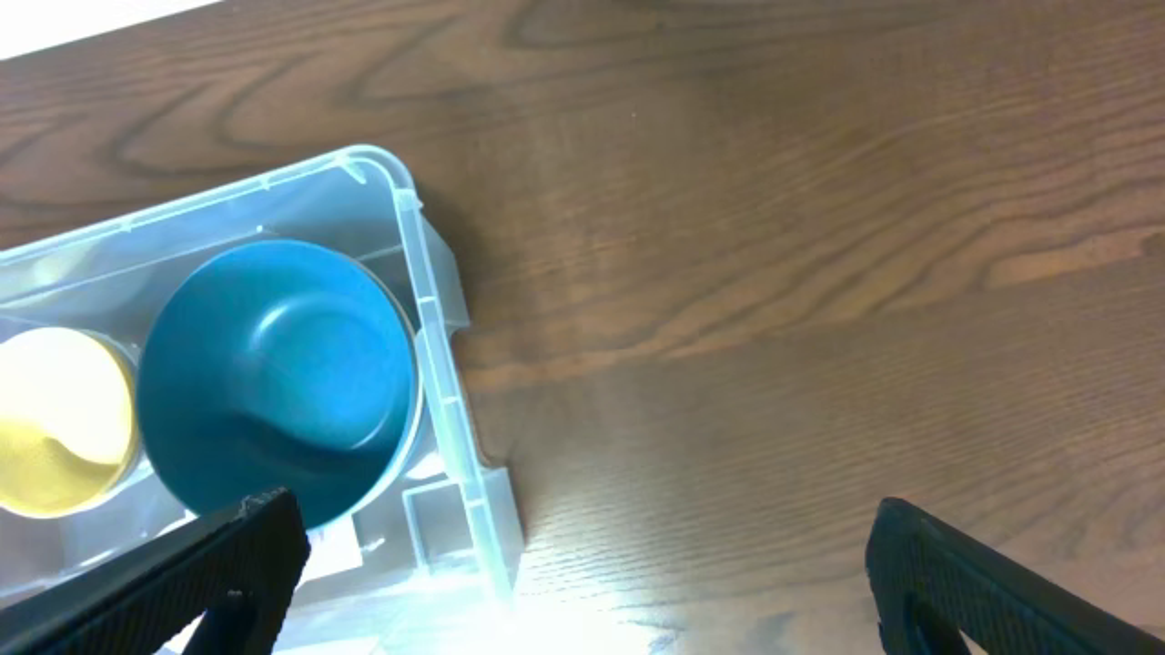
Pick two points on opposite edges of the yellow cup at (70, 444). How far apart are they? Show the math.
Actual span: about 11.5 cm
Edges: (70, 330), (70, 512)
Span in the image = 512 - 330 = 182 px
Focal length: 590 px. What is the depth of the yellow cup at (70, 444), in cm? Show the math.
Distance from the camera = focal length * actual span / span in the image = 590 * 11.5 / 182 = 37.3 cm
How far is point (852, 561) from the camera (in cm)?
38.7
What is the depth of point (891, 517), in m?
0.088
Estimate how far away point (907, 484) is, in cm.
38.8
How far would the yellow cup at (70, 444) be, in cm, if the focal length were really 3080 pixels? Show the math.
Distance from the camera = focal length * actual span / span in the image = 3080 * 11.5 / 182 = 194.6 cm
